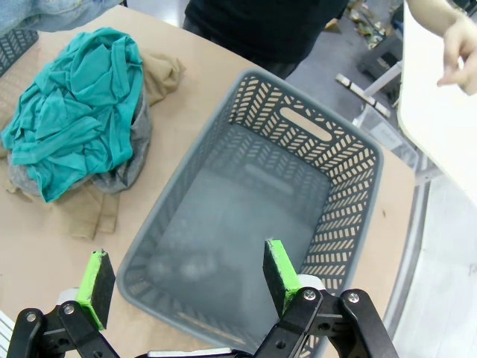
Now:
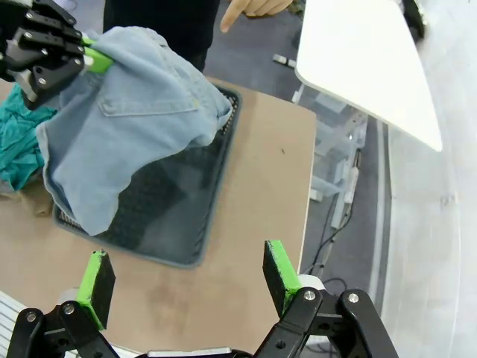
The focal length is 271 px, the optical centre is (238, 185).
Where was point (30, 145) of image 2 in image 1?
[78, 140]
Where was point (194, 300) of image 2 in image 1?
out of view
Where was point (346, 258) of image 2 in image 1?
hidden
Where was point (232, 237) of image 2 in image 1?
hidden
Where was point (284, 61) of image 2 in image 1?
[347, 83]
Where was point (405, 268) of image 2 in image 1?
[419, 323]
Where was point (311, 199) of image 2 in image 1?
hidden
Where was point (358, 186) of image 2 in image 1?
hidden
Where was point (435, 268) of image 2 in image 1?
[448, 331]
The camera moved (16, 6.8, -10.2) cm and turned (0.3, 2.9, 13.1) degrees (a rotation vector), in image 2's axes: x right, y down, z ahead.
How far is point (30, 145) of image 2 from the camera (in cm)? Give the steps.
Match in image 1: (78, 140)
Lens distortion: too large to triangulate
Depth ≈ 38.8 cm
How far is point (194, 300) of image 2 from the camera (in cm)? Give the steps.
Match in image 1: out of view, so can't triangulate
Depth ≈ 43.6 cm
